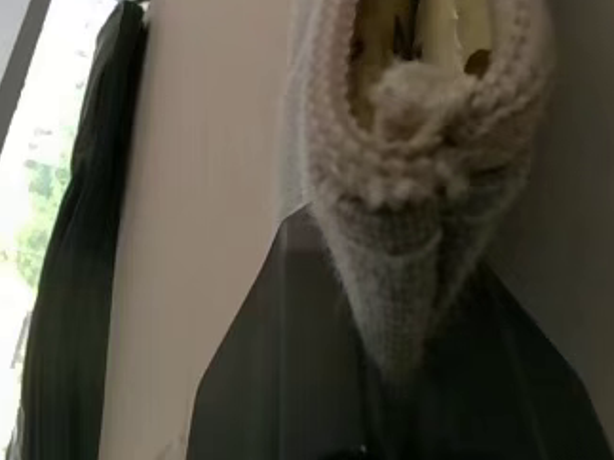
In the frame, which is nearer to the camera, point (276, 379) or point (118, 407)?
point (276, 379)

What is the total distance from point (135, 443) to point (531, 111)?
1.001 ft

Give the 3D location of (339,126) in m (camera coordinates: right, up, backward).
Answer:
(0.003, 0.008, -0.061)

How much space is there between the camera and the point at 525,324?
7.1cm

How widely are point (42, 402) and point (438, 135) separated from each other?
379 mm

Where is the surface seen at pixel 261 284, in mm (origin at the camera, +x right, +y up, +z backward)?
(-4, -5, -73)

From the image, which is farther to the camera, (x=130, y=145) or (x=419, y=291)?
(x=130, y=145)

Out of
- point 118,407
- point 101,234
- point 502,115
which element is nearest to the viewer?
point 502,115

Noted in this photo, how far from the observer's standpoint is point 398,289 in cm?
6.4

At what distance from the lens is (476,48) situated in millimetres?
66

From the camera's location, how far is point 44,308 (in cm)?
43.7

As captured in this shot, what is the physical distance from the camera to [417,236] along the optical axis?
0.061 metres

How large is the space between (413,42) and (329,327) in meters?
0.029

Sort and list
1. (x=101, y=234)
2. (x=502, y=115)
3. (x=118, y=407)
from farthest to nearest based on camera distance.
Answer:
(x=101, y=234), (x=118, y=407), (x=502, y=115)

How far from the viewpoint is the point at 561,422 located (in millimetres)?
64

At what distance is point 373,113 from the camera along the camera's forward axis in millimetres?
63

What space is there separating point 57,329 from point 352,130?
1.311 feet

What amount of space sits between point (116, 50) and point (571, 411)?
603mm

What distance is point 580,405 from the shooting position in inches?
2.57

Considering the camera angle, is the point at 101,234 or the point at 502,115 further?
the point at 101,234

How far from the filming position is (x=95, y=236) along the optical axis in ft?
1.610

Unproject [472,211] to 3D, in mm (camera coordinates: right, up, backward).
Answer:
(13, 2, -62)
